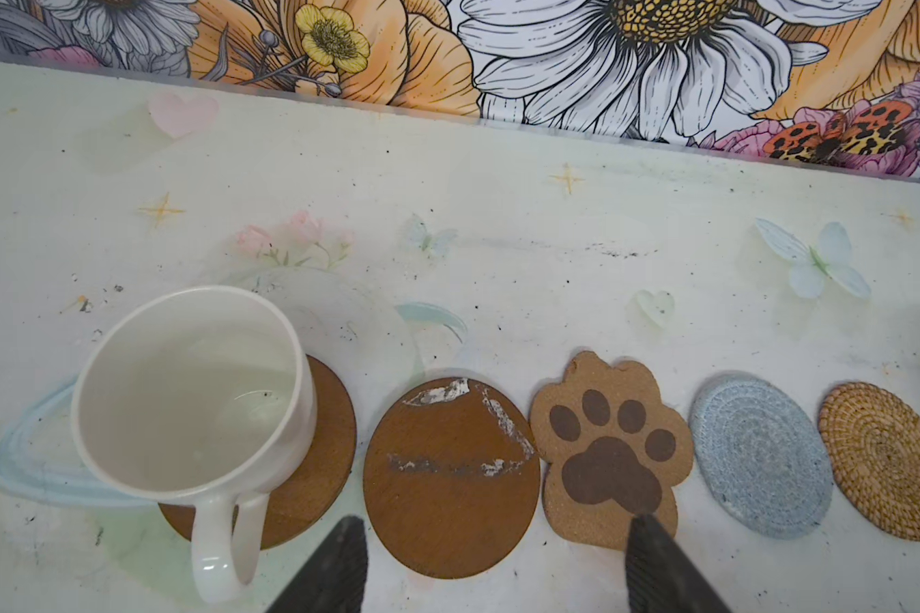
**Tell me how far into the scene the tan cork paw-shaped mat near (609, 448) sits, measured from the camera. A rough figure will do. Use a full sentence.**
The tan cork paw-shaped mat near (609, 448) is at a depth of 31 cm.

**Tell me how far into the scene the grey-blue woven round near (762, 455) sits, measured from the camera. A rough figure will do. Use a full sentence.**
The grey-blue woven round near (762, 455) is at a depth of 33 cm.

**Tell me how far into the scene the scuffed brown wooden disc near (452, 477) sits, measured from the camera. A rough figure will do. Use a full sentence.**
The scuffed brown wooden disc near (452, 477) is at a depth of 28 cm.

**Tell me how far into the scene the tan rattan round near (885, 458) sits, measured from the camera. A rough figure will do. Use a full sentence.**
The tan rattan round near (885, 458) is at a depth of 35 cm.

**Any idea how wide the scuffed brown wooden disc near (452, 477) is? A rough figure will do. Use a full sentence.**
The scuffed brown wooden disc near (452, 477) has a width of 11 cm.

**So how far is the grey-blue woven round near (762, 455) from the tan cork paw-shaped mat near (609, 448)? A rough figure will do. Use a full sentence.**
The 3D distance between the grey-blue woven round near (762, 455) and the tan cork paw-shaped mat near (609, 448) comes to 12 cm.

